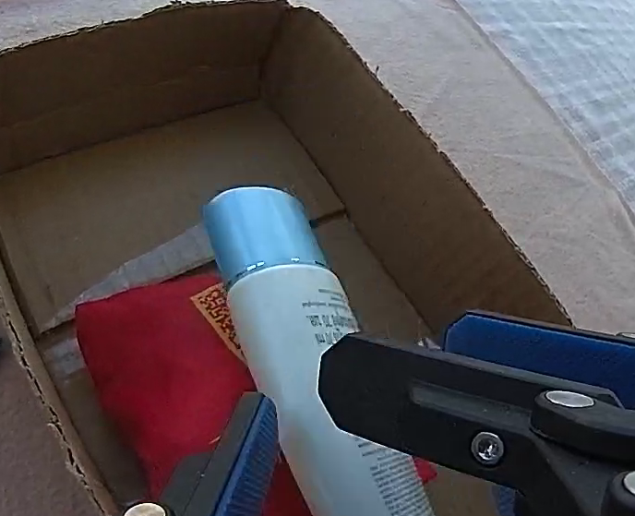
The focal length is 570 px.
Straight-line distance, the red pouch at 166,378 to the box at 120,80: 13.8 centimetres.
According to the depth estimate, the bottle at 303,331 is 13.7 centimetres from the camera.
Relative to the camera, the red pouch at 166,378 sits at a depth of 16.1 centimetres.
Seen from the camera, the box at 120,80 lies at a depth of 23.0 centimetres.
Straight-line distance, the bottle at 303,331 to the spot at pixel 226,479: 5.3 centimetres.
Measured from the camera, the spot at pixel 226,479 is 9.0 centimetres away.
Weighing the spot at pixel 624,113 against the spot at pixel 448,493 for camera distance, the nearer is the spot at pixel 448,493.
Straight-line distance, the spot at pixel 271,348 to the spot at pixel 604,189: 32.9 centimetres.
